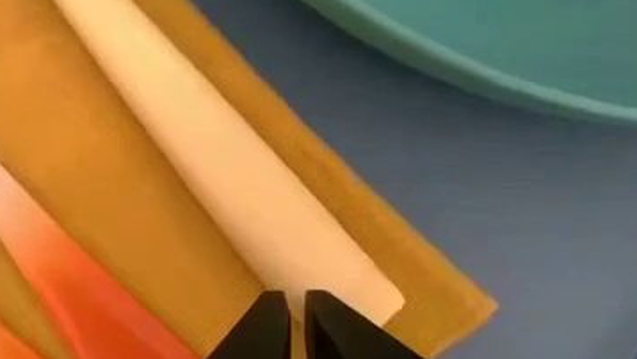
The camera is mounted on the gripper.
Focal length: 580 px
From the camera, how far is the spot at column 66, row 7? 118mm
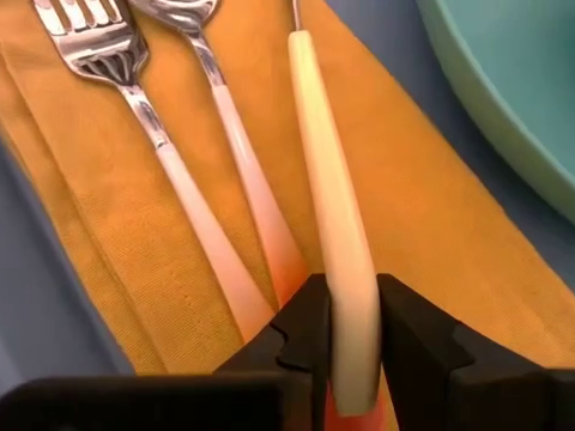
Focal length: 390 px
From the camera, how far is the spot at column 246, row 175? 119mm
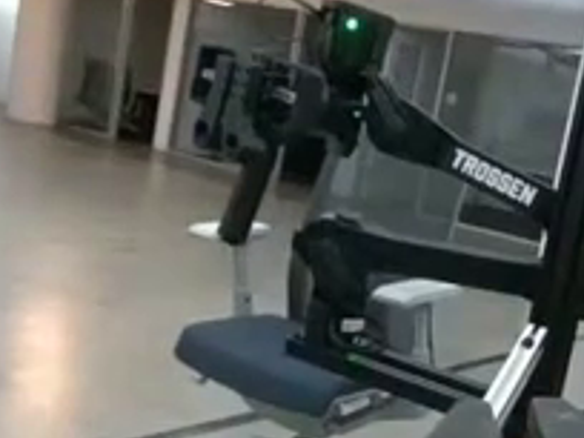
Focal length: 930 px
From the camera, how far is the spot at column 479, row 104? 4991mm
